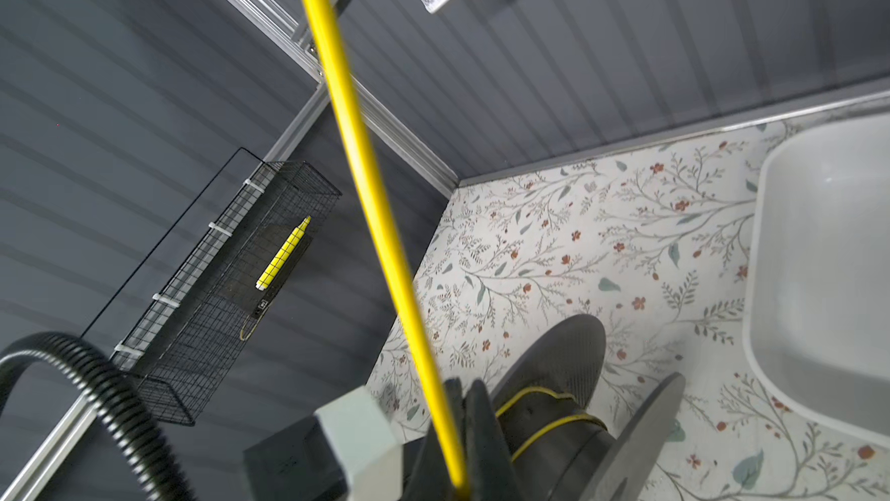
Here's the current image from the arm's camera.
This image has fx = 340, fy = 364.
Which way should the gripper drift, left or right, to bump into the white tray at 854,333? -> right
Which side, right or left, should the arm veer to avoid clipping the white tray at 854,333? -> left
